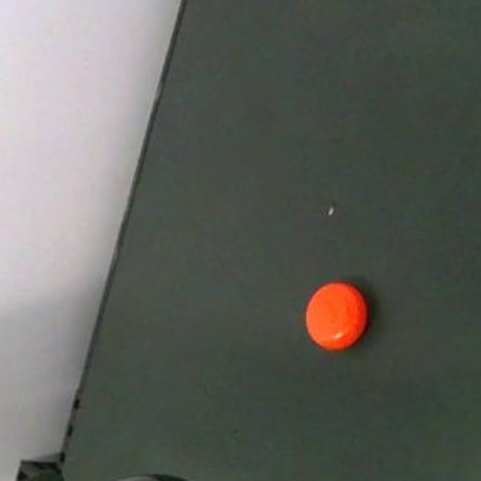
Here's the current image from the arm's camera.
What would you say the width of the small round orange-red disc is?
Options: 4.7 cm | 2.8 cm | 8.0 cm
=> 4.7 cm
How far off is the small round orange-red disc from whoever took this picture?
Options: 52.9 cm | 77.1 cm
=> 52.9 cm
